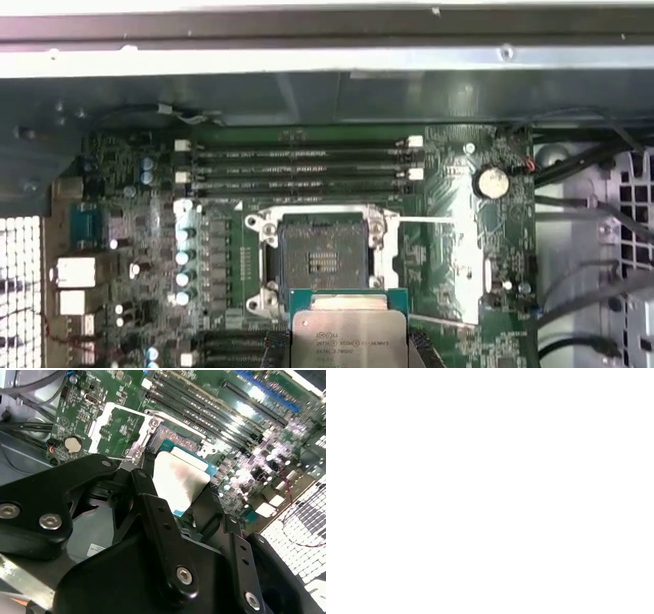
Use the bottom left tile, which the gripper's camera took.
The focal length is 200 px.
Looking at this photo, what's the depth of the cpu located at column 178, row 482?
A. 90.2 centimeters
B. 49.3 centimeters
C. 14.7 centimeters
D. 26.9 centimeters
C
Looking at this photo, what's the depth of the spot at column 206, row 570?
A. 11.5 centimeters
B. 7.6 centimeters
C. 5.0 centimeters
B
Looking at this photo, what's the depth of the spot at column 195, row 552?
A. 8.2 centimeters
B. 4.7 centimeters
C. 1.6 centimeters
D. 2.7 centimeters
A
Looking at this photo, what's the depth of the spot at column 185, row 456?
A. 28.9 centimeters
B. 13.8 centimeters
B
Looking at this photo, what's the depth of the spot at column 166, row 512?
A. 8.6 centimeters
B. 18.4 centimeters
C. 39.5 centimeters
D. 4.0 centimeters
A
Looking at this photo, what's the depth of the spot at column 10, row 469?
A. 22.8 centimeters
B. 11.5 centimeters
A
